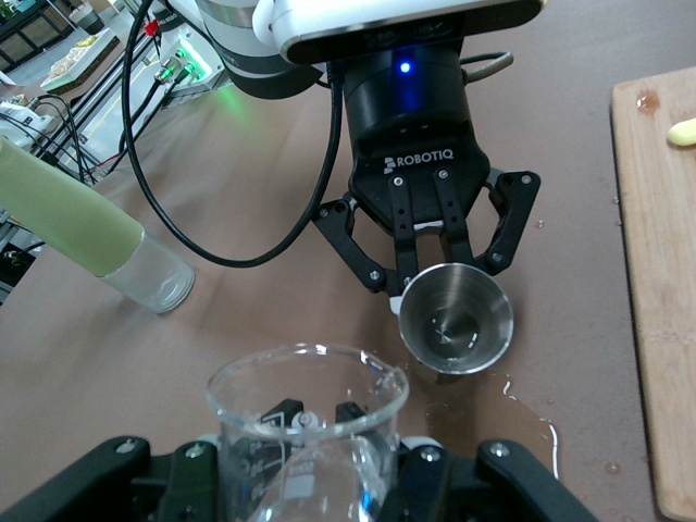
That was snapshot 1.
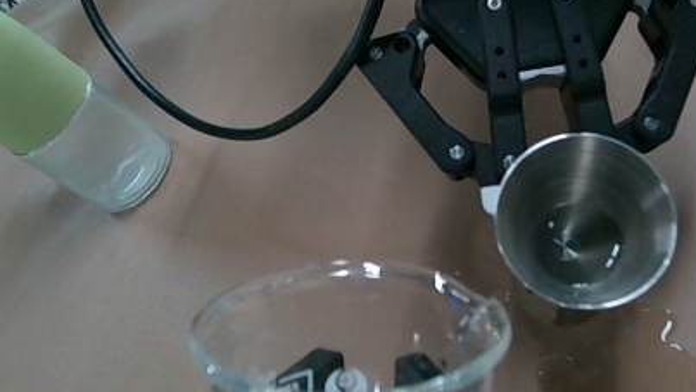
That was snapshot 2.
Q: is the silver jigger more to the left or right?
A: right
